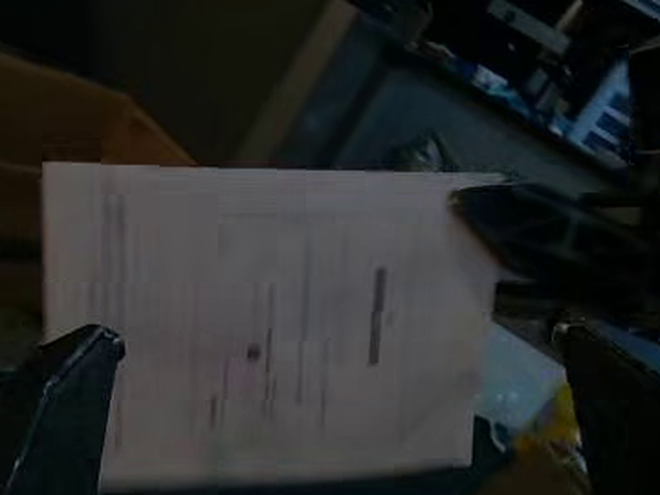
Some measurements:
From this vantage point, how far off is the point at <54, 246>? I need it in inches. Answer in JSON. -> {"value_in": 10}
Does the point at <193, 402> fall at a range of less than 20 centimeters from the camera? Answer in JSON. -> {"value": false}
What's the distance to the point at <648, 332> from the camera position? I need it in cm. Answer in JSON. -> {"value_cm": 28}
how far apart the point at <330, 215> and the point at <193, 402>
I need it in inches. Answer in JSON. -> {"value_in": 3}
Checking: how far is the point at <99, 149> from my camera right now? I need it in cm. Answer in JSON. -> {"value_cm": 99}
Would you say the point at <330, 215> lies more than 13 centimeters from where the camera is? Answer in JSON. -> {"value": true}
